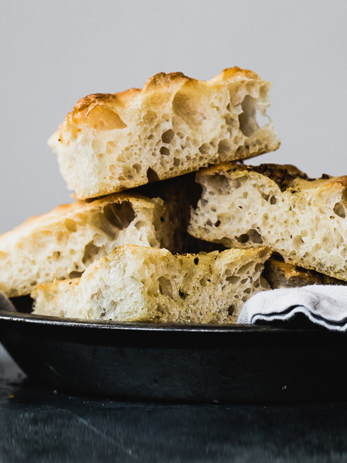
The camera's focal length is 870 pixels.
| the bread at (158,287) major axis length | 10.5 cm |
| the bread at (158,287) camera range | 38.8 cm |
